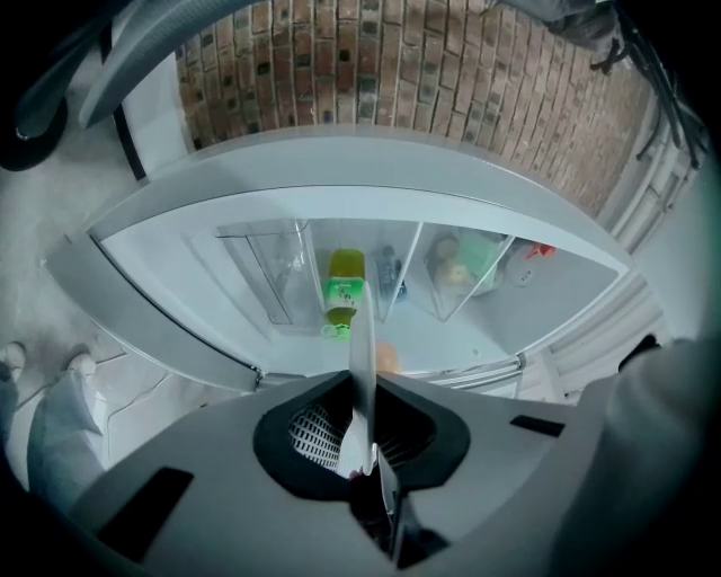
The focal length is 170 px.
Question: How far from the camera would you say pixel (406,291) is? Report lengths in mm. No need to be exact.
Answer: 506mm

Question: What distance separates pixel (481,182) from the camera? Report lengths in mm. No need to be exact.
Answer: 60mm

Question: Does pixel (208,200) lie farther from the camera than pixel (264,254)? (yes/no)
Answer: no

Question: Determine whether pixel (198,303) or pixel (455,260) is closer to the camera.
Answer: pixel (198,303)

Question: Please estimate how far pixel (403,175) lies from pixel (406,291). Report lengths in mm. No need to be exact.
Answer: 466mm

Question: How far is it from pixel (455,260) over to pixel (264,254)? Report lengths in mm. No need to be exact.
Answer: 480mm

